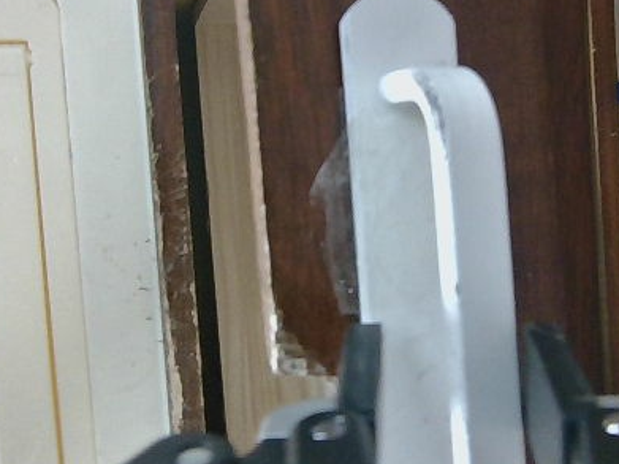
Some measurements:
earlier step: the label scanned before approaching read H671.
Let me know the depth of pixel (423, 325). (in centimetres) 16.8
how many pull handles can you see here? there's just one.
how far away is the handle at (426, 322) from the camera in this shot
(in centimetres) 16.8
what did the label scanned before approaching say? it read H671.
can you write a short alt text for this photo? a robot gripper reaching for a silvery handle on dark wood.
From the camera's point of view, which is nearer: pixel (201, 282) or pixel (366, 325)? pixel (366, 325)
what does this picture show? a close-up of a pale metal pull handle on a dark brown wooden door or panel, with dark gripper parts at the bottom and a cream panel on the left.
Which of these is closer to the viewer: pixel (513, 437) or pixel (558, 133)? pixel (513, 437)
